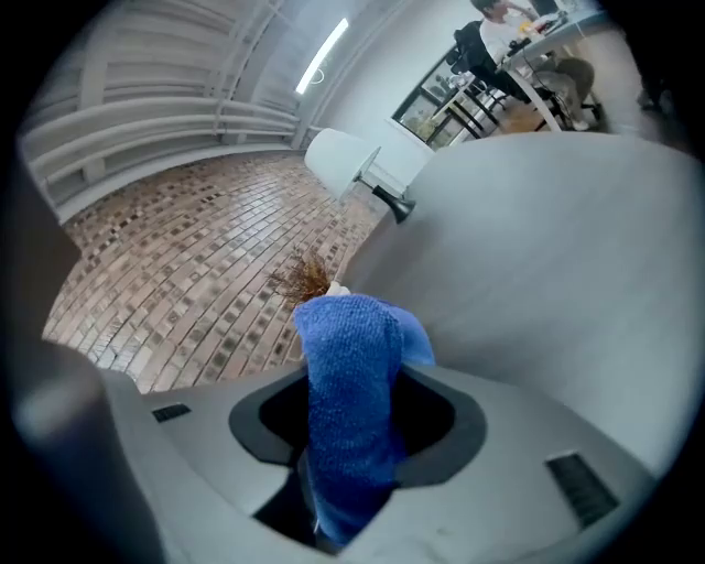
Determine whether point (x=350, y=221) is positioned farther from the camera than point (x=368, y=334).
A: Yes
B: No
A: Yes
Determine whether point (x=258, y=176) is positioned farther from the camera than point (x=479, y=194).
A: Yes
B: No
A: Yes
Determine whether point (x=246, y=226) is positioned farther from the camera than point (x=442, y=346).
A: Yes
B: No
A: Yes
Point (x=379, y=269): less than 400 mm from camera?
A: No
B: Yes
A: No
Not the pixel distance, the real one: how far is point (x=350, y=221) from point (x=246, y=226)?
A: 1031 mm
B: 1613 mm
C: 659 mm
A: 1031 mm
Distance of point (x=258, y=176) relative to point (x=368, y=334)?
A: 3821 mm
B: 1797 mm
B: 1797 mm
